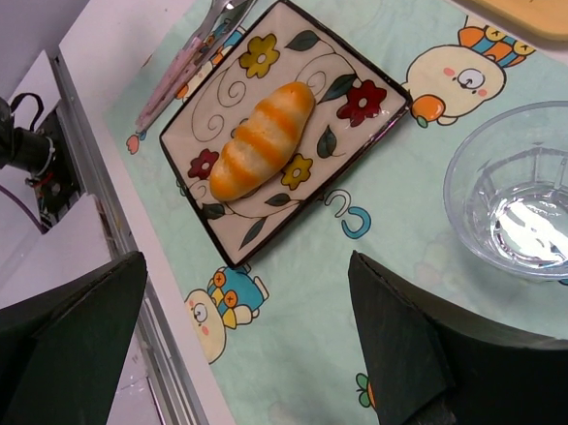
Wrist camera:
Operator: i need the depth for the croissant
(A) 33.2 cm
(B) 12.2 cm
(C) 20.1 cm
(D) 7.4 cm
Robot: A
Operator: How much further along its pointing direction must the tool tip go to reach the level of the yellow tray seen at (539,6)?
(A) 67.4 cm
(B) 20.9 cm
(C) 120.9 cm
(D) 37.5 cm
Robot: B
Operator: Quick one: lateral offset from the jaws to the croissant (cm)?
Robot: Right by 0.8 cm.
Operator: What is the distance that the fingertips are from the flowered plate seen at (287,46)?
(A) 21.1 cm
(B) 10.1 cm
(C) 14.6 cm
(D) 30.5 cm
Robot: D
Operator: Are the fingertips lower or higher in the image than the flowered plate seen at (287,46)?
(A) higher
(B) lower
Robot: B
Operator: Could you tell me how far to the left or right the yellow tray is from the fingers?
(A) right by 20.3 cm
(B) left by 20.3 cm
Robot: A
